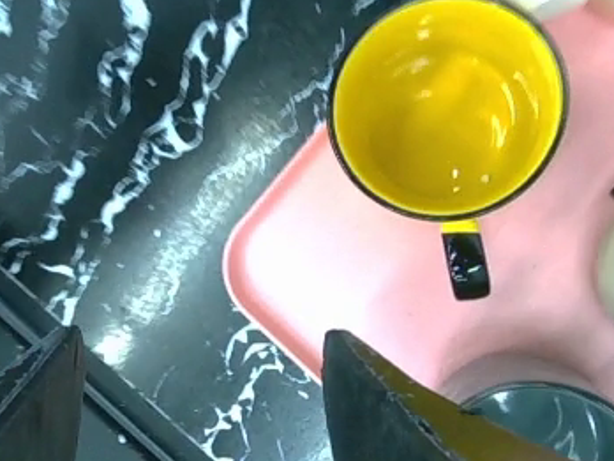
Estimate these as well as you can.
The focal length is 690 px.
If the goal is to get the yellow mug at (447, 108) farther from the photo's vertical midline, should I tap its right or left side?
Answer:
left
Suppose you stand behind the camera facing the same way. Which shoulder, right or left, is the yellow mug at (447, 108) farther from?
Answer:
left
